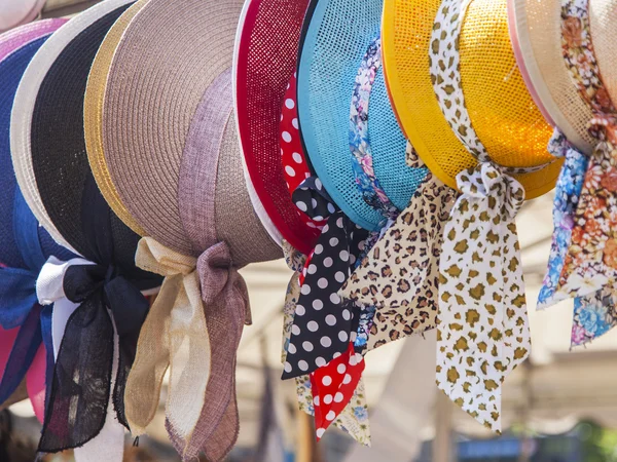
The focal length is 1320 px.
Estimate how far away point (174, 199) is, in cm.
151.0
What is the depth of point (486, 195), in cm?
124.6
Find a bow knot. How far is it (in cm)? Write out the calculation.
Location: (482, 294)
Endpoints: (476, 419), (486, 162)
Apparent size = sqrt((486 - 476)^2 + (419 - 162)^2) = 257 px
Physical size ≈ 24.6 cm
Distance = focal length * physical size / apparent size = 1320 * 24.6 / 257 = 126.4 cm
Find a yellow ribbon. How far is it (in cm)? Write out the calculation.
Location: (170, 346)
Endpoints: (174, 252), (176, 432)
Apparent size = sqrt((176 - 174)^2 + (432 - 252)^2) = 180 px
Physical size ≈ 20.9 cm
Distance = focal length * physical size / apparent size = 1320 * 20.9 / 180 = 153.3 cm
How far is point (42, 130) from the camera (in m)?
1.56
